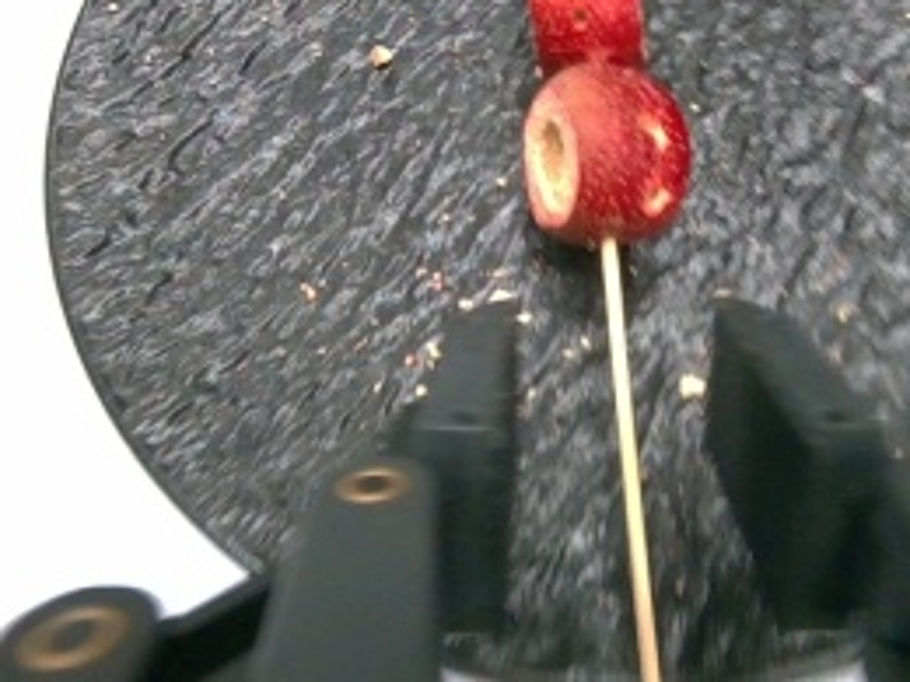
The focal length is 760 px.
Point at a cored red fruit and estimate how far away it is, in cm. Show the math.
Pixel: (603, 120)
Edges: (607, 64), (607, 236)
Span in pixels = 236 - 64 = 172 px
Actual span ≈ 2.4 cm
Distance from the camera = focal length · actual span / span in pixels = 760 · 2.4 / 172 = 10.6 cm
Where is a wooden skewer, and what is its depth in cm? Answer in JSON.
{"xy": [652, 680], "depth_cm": 10.4}
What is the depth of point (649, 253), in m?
0.142
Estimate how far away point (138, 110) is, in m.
0.142
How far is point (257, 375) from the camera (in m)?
0.127
